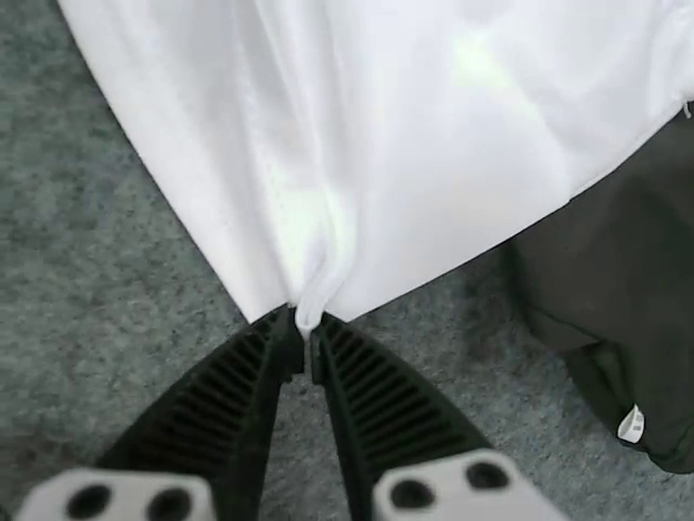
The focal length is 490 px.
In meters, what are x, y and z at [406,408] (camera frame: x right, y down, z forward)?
(0.013, 0.030, 0.094)

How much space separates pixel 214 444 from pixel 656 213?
16.2 cm

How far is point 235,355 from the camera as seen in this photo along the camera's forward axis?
107 mm

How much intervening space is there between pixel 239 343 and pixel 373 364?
3.1cm

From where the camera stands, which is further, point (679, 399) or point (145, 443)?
point (679, 399)

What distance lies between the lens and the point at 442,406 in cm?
9.5

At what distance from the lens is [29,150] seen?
119 millimetres

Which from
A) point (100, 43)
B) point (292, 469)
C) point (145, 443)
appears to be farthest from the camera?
point (292, 469)

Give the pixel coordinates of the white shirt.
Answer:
(369, 142)

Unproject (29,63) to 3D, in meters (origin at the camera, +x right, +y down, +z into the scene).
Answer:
(-0.072, -0.044, 0.114)

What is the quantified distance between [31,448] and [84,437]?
0.043 feet

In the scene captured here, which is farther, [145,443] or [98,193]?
[98,193]

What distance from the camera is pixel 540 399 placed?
208 millimetres

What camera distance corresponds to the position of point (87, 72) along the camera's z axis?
0.392 ft

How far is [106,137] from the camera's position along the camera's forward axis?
12.4 cm

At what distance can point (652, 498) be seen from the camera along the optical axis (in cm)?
26.9

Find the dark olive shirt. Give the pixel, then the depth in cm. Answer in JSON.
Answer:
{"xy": [607, 294], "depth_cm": 16.7}

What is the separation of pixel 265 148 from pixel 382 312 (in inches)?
2.73

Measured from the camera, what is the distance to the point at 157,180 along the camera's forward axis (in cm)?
12.8
